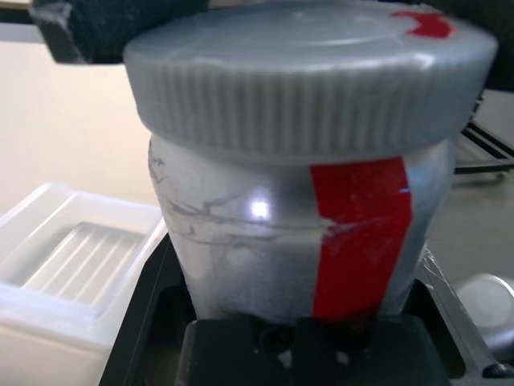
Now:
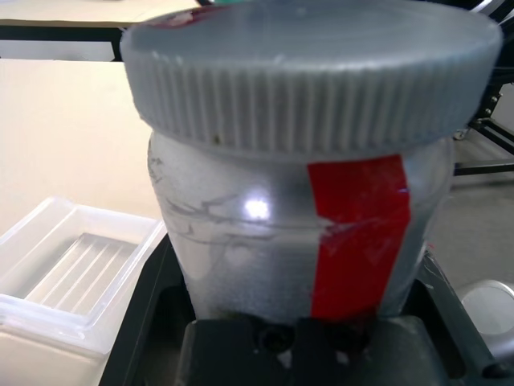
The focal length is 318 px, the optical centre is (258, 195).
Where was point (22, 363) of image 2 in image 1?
[22, 357]
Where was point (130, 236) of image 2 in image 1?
[133, 225]
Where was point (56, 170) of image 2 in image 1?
[50, 154]
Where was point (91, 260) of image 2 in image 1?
[92, 250]
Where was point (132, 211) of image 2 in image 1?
[134, 200]
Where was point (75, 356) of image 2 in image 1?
[80, 350]
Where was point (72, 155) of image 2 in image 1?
[66, 140]
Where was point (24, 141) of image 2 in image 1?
[13, 124]
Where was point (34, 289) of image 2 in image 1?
[32, 278]
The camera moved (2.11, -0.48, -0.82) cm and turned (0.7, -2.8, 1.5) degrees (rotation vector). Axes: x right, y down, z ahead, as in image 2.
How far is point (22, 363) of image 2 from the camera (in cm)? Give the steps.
Match in image 1: (22, 357)
Lens distortion: small
With the camera's turn undone = (22, 357) rotated by (-0.7, 2.8, -1.5) degrees = (48, 362)
Shift in x = 48 - 22 = 26 px
Pixels from centre = 48 - 258 = -210 px
Depth = (focal length * move right - pixels from centre * move ahead) / shift = (318 * 2.11 - (-210) * (-0.82)) / 26 = (670.98 - 172.2) / 26 = 498.78 / 26 = 19.2 cm
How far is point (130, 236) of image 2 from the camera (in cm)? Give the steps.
Match in image 1: (133, 225)
Lens distortion: small
With the camera's turn undone = (133, 225) rotated by (-0.7, 2.8, -1.5) degrees = (151, 231)
Shift in x = 151 - 130 = 21 px
Pixels from centre = 151 - 258 = -107 px
Depth = (focal length * move right - pixels from centre * move ahead) / shift = (318 * 2.11 - (-107) * (-0.82)) / 21 = (670.98 - 87.74) / 21 = 583.24 / 21 = 27.8 cm
